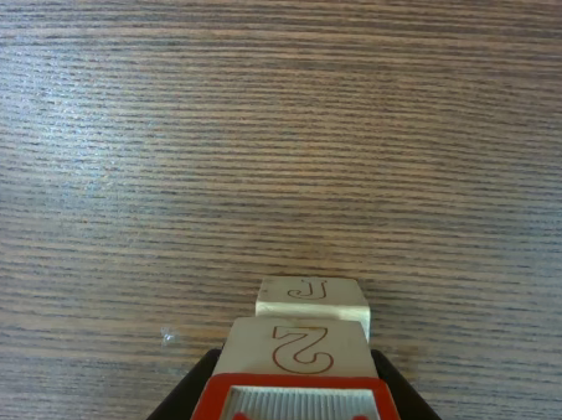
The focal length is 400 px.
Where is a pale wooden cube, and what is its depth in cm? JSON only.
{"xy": [316, 297], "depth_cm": 11.0}
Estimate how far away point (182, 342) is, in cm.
13.8
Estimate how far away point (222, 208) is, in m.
0.132
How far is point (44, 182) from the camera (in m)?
0.132
